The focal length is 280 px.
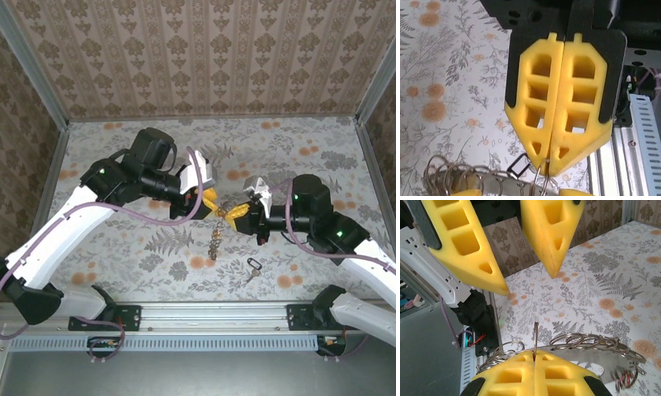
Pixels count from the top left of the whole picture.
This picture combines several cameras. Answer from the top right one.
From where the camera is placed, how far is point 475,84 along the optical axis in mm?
496

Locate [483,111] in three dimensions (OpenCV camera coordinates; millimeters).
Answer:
(-81, 23, 470)

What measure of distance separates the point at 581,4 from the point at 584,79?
0.03 meters

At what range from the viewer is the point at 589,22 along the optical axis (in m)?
0.12

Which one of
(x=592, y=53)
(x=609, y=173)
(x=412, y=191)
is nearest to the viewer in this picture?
(x=592, y=53)

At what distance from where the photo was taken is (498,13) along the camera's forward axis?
0.15 metres

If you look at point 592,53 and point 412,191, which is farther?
point 412,191

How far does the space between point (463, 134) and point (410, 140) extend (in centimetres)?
8.1

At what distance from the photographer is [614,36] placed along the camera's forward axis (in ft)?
0.38

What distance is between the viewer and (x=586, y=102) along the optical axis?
13.1 cm

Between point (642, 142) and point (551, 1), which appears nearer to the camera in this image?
point (551, 1)

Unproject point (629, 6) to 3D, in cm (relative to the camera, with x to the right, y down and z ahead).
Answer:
(4.9, -4.5, 14.0)

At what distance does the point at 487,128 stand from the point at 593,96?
34.7 centimetres

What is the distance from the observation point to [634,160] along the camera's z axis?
0.46 m

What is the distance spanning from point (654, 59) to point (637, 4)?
0.121ft

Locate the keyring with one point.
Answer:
(473,183)

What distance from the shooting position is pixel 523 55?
12.9 cm

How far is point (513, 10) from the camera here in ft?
0.48
